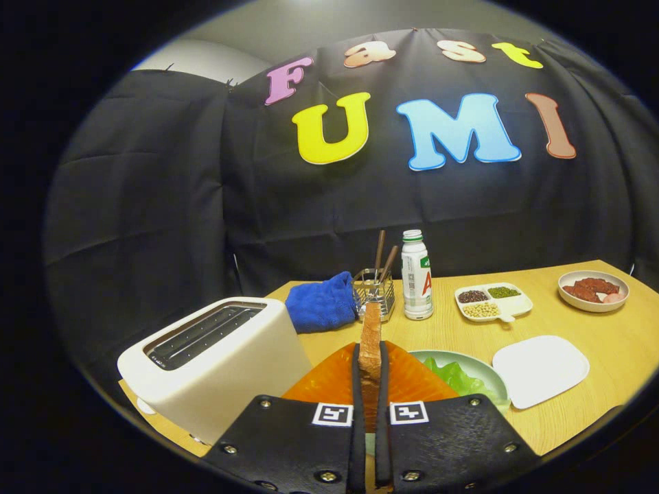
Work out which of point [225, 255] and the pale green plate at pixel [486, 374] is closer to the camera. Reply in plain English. I'd say the pale green plate at pixel [486, 374].
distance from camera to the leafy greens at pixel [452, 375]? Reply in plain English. It's 8.2 in away.
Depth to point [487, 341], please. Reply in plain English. That's 11.0 in.
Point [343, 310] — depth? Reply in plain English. That's 17.7 in.
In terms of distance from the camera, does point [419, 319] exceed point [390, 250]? Nope
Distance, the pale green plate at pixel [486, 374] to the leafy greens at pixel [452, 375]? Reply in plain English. roughly 1.8 in
